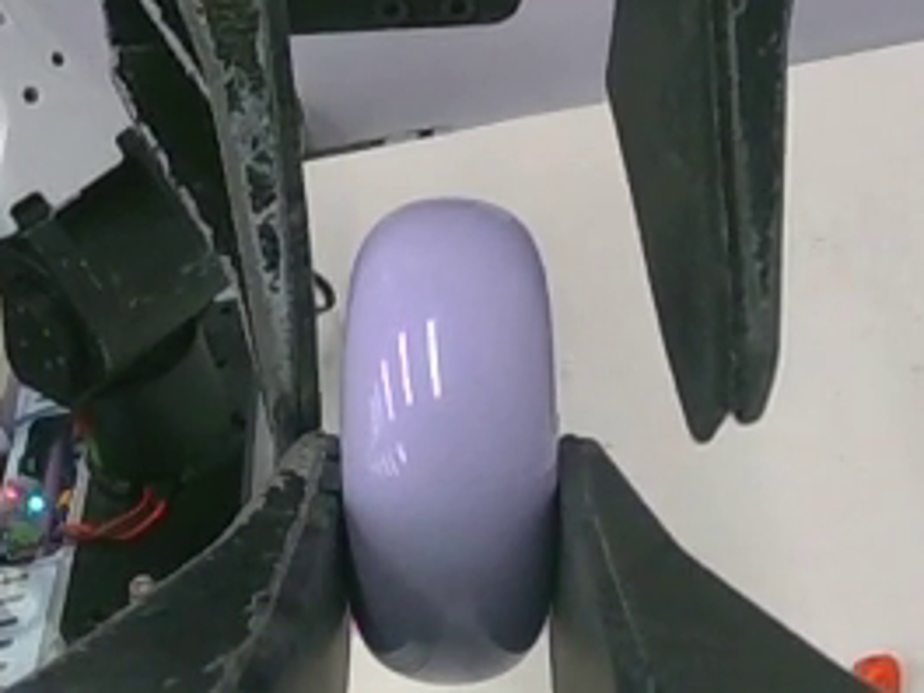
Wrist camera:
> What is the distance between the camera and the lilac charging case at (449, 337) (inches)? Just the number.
4.9
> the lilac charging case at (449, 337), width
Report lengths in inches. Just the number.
0.8
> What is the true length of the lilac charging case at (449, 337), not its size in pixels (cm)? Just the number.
4.6
